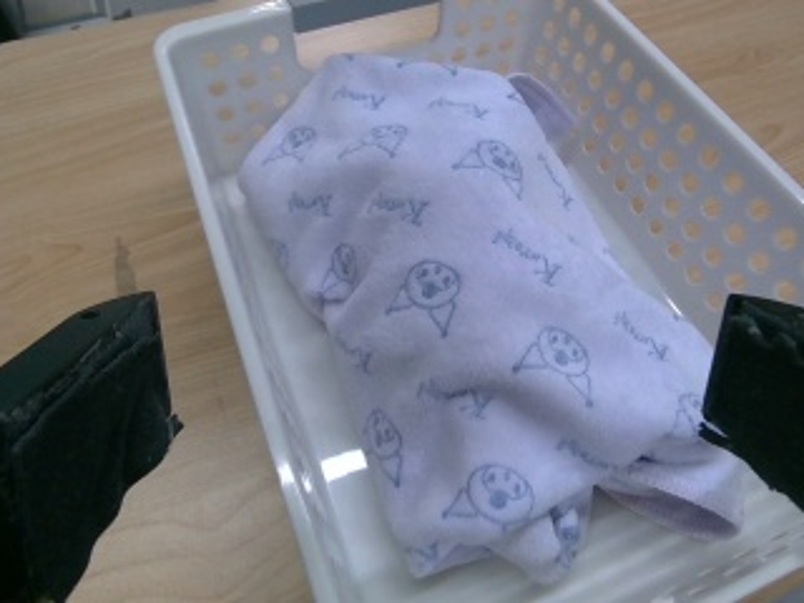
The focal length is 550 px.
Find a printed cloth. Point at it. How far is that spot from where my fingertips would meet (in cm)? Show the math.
Where the fingertips would meet: pixel (426, 338), depth ≈ 11.4 cm
Printed cloth: pixel (521, 370), depth ≈ 17.9 cm
Forward = object depth − fingertip depth = 17.9 − 11.4 = 6.5 cm
Right of the fingertips ≈ 3.7 cm
Down from the fingertips ≈ 1.5 cm
Straight-line distance = √(forward² + right² + down²) = √(6.5² + 3.7² + 1.5²) = 7.6 cm
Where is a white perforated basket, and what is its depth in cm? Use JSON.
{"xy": [717, 229], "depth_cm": 23.9}
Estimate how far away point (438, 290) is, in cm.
19.2
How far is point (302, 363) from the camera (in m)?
0.249
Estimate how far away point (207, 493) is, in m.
0.221
